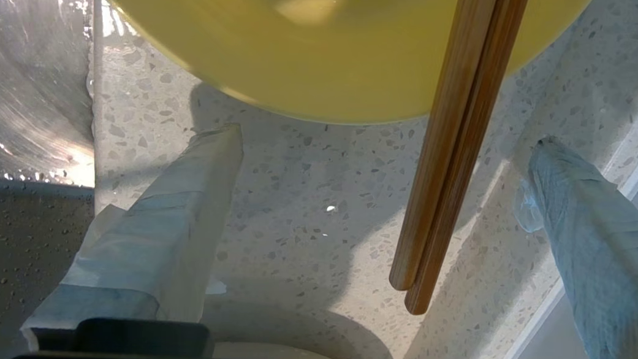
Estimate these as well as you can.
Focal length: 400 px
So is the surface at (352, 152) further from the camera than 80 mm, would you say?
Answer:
Yes.
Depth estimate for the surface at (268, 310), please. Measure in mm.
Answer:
193 mm.
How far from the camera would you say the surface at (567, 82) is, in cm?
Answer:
13.9 cm.
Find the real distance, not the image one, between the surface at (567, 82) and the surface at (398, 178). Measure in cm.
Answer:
7.4 cm.
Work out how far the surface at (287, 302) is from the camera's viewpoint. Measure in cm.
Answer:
19.2 cm.
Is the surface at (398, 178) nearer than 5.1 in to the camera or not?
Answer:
No.
